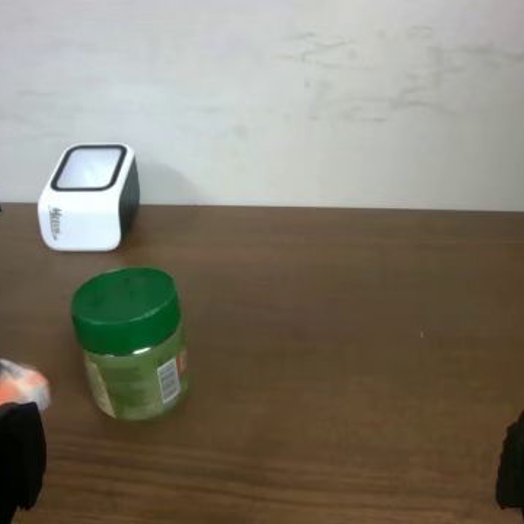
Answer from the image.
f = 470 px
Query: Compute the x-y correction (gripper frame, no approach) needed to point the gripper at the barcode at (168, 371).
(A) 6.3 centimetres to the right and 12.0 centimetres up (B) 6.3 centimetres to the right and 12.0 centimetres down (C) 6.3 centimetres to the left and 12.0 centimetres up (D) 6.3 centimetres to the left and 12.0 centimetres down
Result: D
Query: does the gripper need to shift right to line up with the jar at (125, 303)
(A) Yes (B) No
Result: B
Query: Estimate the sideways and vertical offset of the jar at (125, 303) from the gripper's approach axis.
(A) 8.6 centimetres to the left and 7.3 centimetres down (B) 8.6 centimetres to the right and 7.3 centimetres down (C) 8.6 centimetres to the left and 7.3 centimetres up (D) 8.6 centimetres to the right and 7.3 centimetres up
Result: A
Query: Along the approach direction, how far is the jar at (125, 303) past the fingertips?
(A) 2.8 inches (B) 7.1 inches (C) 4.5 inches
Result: B
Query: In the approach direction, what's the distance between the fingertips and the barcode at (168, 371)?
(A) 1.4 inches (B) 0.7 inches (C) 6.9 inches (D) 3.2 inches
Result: C
